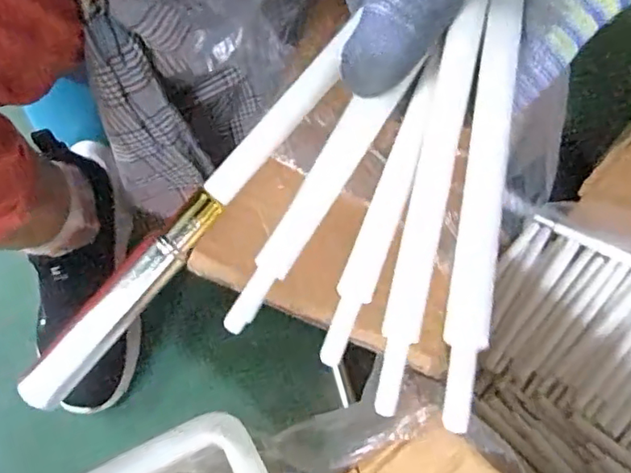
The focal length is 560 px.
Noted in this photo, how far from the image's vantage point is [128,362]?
511 mm

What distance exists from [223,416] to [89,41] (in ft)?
0.793

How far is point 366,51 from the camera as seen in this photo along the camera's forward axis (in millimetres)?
163

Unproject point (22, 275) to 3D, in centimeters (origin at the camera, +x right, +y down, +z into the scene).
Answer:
(-31.7, 4.2, 57.5)

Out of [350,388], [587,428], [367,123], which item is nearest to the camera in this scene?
[367,123]

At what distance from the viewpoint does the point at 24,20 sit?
263 mm

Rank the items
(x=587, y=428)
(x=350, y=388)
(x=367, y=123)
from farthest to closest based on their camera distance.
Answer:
1. (x=350, y=388)
2. (x=587, y=428)
3. (x=367, y=123)

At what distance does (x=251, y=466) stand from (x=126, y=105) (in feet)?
0.875

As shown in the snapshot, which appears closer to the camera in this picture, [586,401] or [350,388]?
[586,401]

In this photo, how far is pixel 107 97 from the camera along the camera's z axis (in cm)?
37.9

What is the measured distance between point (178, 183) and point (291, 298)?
270mm

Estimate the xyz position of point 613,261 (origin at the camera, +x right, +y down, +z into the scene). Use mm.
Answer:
(263, 25, 532)

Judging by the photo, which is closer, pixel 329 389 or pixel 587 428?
pixel 587 428

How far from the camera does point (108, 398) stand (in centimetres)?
49.6

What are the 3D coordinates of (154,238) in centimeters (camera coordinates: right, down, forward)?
(-5.1, 0.1, 17.3)

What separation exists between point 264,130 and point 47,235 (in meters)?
0.306

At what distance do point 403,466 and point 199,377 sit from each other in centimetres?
31.1

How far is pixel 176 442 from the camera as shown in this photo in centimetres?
24.4

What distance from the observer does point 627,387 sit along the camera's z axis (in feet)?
1.543

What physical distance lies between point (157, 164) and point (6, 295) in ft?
0.814

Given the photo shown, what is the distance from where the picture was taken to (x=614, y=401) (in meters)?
0.464

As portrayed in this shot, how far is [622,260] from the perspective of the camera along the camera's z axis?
0.530m
